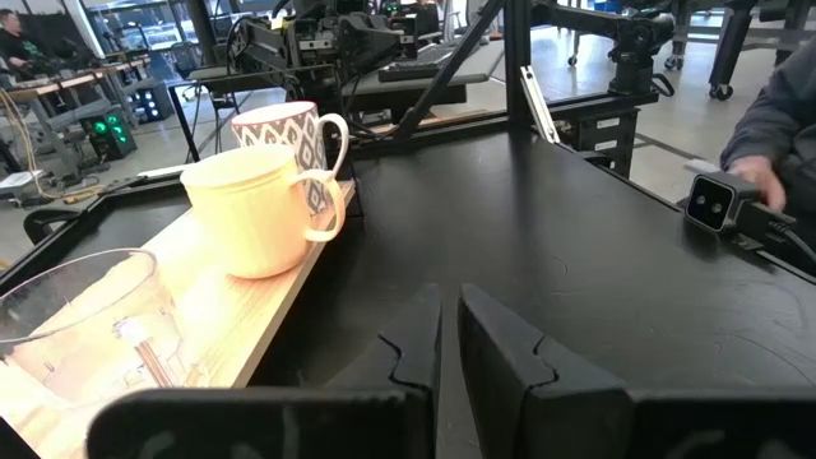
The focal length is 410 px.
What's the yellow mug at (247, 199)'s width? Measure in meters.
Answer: About 0.11 m.
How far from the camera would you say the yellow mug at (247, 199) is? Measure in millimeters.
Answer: About 292 mm.
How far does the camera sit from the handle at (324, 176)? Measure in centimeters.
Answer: About 31 cm.
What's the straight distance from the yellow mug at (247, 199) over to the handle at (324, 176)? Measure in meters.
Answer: About 0.06 m.
